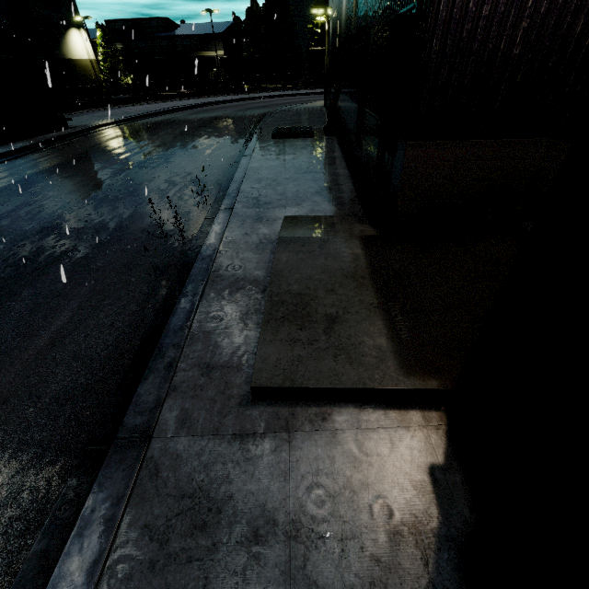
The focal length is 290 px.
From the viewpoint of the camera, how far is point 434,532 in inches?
81.9

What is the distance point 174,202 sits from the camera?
831cm

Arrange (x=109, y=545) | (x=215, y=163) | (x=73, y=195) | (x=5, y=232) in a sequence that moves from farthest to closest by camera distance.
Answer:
(x=215, y=163) > (x=73, y=195) > (x=5, y=232) > (x=109, y=545)

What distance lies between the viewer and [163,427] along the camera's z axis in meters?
2.76

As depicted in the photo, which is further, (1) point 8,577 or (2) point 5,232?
(2) point 5,232

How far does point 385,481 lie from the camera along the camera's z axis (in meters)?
2.34

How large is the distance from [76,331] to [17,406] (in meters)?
1.18

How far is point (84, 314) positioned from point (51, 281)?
58.6 inches

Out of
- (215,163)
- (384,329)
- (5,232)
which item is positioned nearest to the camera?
(384,329)

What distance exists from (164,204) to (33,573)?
7796 mm

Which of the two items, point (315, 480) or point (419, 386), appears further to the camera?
point (419, 386)

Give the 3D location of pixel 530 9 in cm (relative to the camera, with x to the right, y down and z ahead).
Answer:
(274, -331, 342)

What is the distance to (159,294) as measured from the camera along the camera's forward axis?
16.0 feet

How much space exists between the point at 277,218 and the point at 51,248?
192 inches

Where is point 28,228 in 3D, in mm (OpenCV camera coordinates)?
(-6508, -1613, 7219)

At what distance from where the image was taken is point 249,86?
54.0 m

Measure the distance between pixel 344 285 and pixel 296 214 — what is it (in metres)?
3.17

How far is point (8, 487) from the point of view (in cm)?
264

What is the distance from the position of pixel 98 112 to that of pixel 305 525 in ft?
125

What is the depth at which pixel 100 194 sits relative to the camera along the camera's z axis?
29.9 ft

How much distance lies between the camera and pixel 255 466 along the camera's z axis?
8.09 feet

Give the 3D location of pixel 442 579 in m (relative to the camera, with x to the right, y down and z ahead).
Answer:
(0.95, 1.83, 1.89)

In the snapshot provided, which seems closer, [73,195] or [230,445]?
[230,445]
